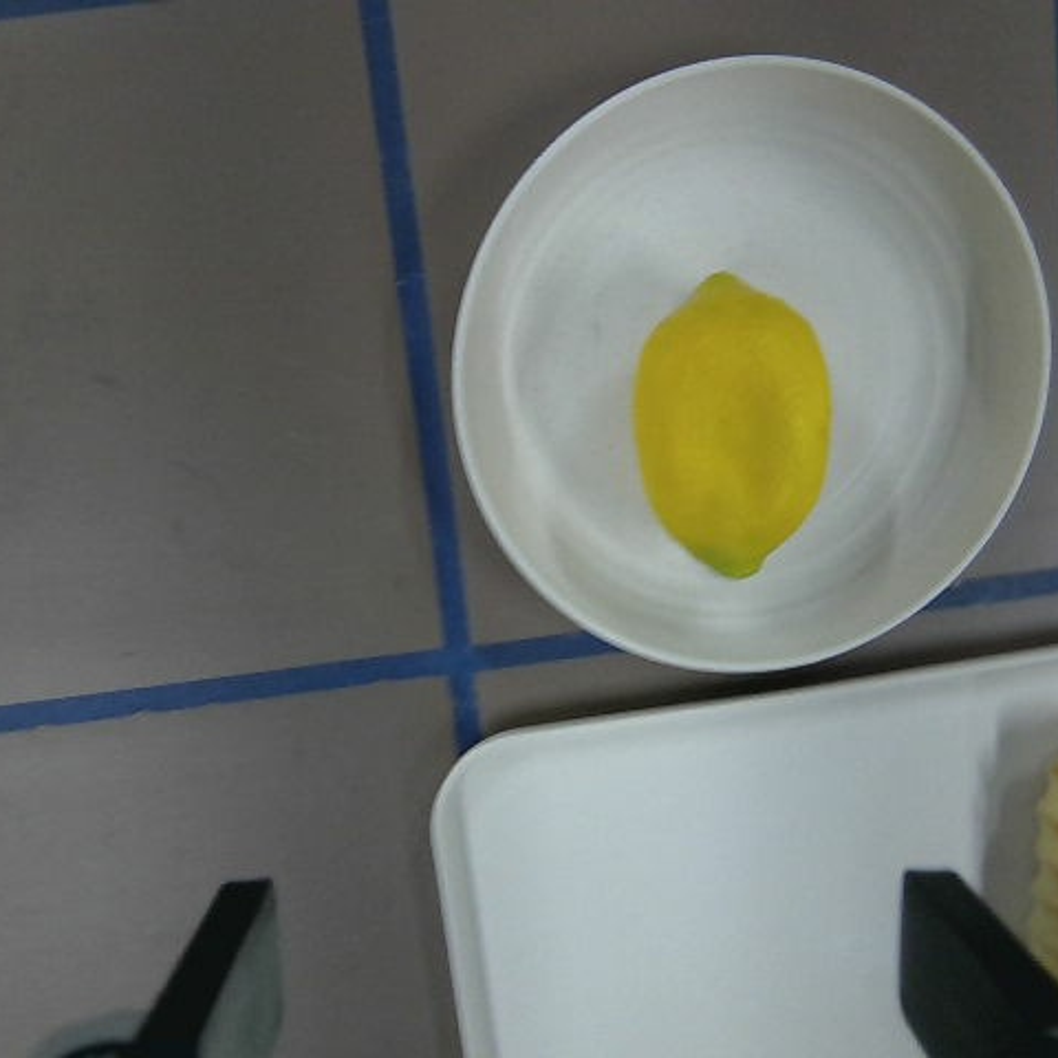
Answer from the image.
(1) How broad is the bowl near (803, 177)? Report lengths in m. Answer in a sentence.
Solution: The physical width of the bowl near (803, 177) comes out to 0.199 meters.
